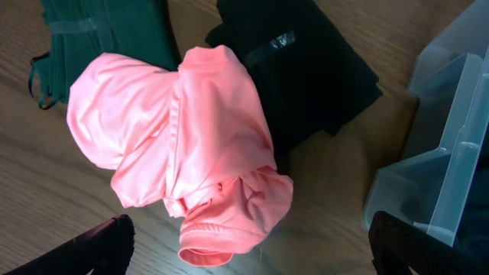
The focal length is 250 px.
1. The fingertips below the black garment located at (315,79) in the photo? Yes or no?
Yes.
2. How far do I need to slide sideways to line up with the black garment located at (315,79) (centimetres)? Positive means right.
+7.2
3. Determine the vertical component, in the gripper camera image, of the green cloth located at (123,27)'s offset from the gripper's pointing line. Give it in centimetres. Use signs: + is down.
-6.3
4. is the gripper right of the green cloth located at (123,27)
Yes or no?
Yes.
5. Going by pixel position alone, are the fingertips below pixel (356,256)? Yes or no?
No.
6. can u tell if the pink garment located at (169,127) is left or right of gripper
left
